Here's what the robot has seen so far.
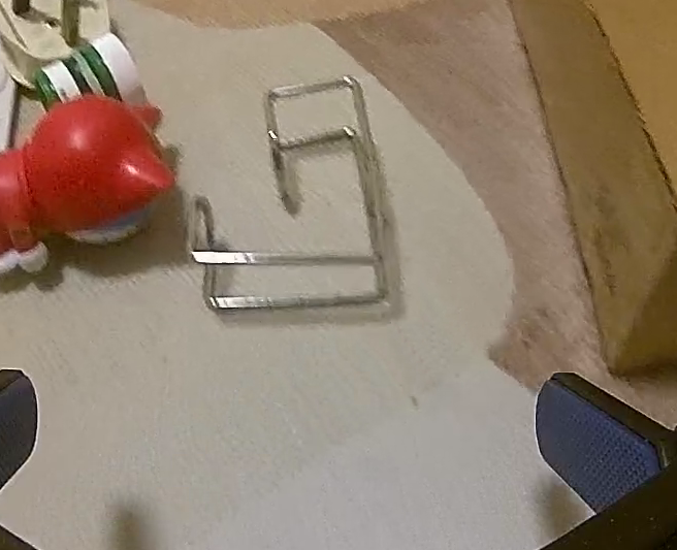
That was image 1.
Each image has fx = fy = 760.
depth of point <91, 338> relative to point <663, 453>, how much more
5.1 inches
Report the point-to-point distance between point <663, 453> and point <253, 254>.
6.4 inches
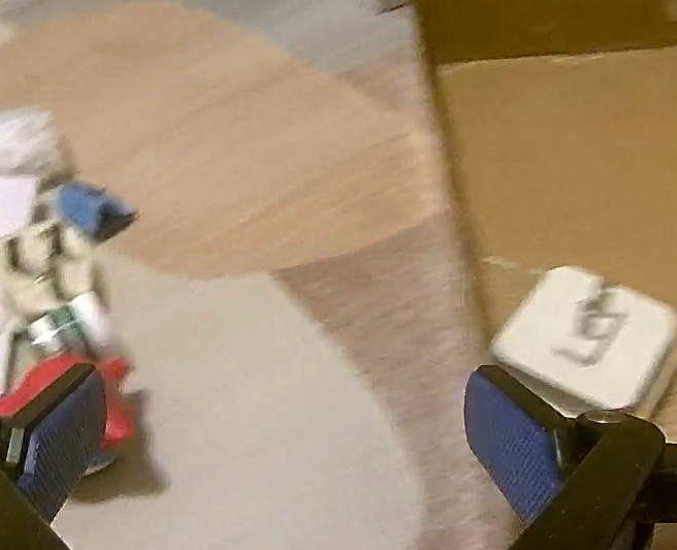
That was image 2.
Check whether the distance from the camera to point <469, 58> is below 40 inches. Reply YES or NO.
YES
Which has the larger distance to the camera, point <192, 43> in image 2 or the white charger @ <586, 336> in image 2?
Point <192, 43> in image 2
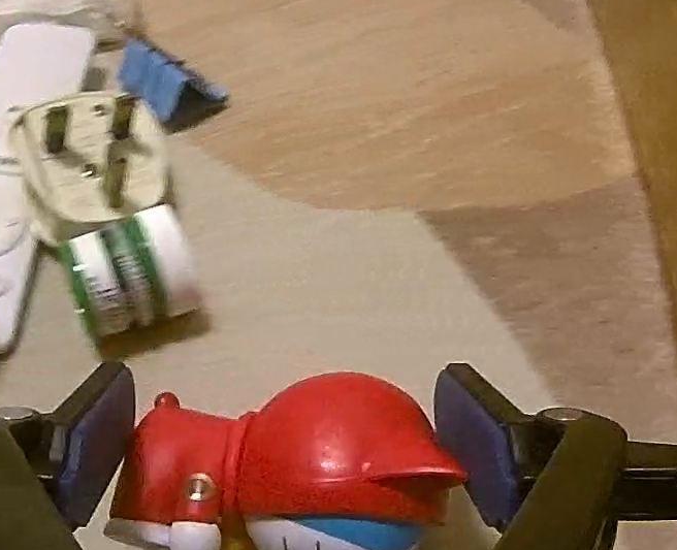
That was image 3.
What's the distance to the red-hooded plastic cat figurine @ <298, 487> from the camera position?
4.4 inches
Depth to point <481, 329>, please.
8.7 inches
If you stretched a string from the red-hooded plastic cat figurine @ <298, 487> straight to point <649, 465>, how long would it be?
2.0 inches
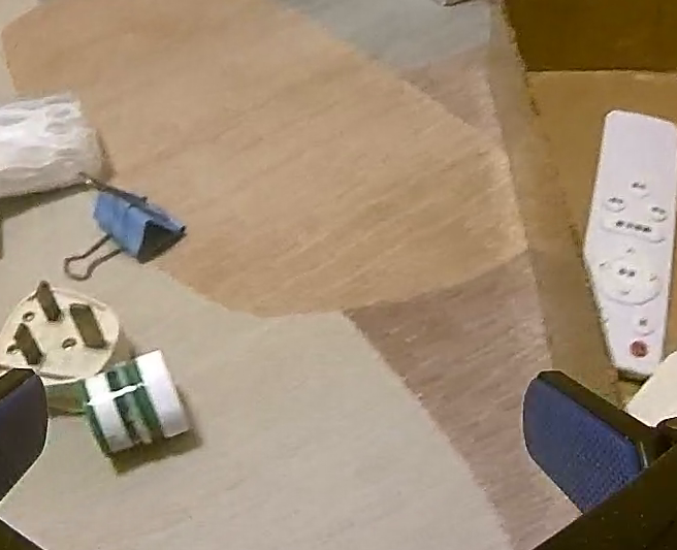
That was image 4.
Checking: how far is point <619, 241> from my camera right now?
12.1 inches
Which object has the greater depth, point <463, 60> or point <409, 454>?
Point <463, 60>
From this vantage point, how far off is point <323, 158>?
15.1 inches
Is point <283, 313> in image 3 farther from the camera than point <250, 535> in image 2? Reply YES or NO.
NO
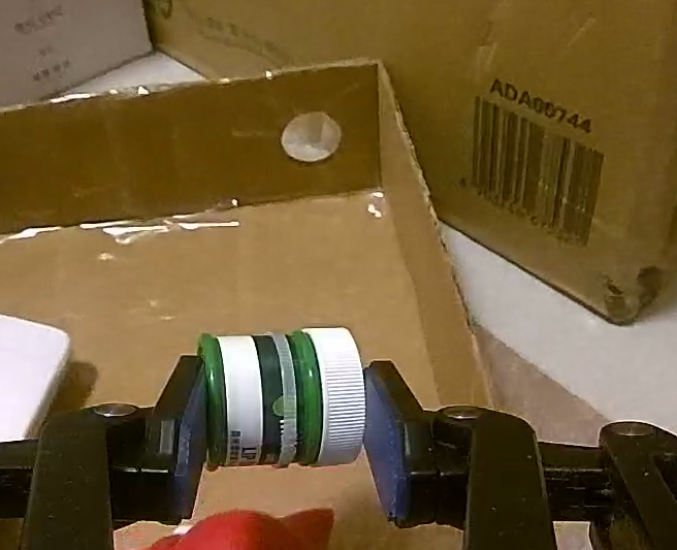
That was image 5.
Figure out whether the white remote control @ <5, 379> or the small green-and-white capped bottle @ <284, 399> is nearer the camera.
The small green-and-white capped bottle
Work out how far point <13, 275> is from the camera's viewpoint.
12.2 inches
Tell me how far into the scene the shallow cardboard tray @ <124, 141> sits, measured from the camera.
11.9 inches
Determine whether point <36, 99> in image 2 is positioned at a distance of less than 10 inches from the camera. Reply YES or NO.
NO
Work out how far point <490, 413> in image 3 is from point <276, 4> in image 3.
10.6 inches
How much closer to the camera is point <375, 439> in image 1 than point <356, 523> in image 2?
2.3 inches
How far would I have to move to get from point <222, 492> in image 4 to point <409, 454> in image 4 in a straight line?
2.6 inches
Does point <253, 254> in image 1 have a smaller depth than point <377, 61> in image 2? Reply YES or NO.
YES
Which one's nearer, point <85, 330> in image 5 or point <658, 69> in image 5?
Point <658, 69> in image 5
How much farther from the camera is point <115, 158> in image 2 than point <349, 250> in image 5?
4.8 inches
